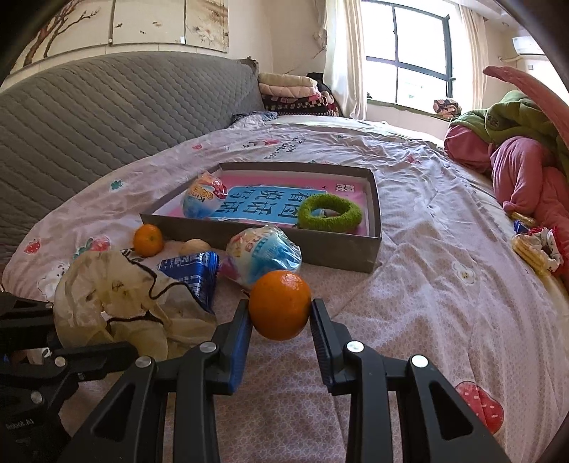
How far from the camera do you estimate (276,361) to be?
13.0 cm

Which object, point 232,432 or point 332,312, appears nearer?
point 232,432

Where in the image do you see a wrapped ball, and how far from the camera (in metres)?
(203,201), 0.261 metres

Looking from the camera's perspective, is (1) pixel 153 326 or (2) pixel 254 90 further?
(2) pixel 254 90

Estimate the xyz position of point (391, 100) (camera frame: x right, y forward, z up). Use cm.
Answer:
(163.0, 239.9, 221.1)

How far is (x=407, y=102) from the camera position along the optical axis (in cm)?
232.7

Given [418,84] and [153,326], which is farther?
[418,84]

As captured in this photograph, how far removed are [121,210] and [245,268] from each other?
14.48 inches

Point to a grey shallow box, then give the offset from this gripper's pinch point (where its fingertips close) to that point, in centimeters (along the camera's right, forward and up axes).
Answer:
(341, 249), offset (5.2, 6.0, 3.6)

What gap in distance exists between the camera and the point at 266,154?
541 millimetres

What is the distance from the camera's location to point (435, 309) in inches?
5.91

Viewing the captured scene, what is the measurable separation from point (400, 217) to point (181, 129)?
3.504ft

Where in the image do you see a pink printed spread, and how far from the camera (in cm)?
(445, 285), 17.3 cm

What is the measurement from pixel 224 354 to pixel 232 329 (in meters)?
0.017

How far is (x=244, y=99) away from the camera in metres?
1.337

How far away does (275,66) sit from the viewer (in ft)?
6.736

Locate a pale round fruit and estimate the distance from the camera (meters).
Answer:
[194,245], 0.197 meters

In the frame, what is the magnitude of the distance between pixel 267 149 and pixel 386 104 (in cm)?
254.8

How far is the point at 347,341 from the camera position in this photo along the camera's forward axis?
0.085 metres

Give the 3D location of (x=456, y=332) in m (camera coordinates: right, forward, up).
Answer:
(0.142, 0.127, -0.068)

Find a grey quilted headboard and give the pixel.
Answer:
(107, 103)

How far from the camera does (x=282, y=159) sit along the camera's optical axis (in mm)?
504

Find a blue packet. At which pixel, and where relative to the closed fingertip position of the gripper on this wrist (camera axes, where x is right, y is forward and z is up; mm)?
(192, 274), offset (-71, 30, 17)
